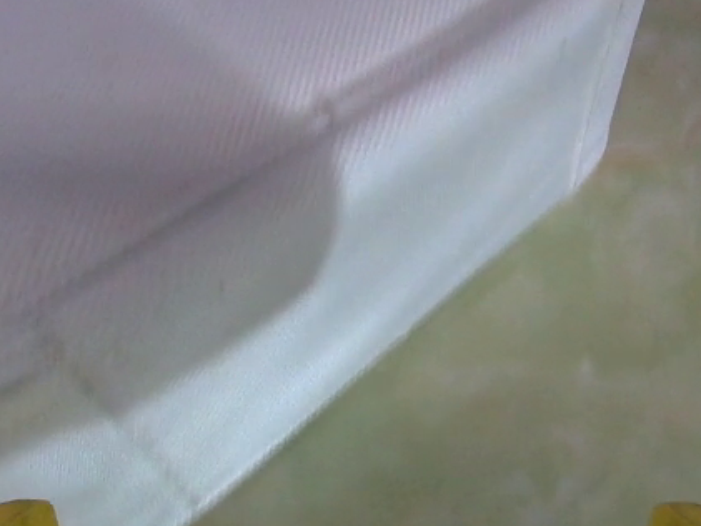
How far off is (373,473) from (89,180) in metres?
0.108

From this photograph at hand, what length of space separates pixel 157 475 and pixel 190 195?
0.072m

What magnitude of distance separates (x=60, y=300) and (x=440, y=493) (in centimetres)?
11.2

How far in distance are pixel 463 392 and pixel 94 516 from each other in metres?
0.104

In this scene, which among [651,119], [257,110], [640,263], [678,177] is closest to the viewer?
[257,110]

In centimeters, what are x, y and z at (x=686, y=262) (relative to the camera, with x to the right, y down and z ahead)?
(10.9, 0.0, 21.2)

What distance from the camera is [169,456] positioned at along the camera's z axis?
0.488ft

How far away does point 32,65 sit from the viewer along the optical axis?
13.9 centimetres

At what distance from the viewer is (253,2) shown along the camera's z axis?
0.145m

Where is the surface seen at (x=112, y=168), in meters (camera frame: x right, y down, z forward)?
(-0.044, -0.017, 0.120)

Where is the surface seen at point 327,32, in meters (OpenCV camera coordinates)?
(-0.005, -0.047, 0.137)

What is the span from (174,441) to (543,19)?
12.9 cm

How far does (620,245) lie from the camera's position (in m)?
0.218

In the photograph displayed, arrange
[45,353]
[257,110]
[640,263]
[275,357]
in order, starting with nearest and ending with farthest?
1. [45,353]
2. [257,110]
3. [275,357]
4. [640,263]

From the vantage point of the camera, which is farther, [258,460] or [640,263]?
[640,263]

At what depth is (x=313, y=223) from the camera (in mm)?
133

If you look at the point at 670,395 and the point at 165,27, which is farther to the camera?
the point at 670,395

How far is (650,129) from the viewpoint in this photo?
0.823 feet

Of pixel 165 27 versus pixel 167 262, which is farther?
pixel 165 27

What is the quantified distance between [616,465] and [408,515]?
57 millimetres

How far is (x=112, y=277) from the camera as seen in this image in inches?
4.31

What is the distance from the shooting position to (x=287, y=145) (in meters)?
0.125

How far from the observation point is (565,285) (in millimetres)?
210
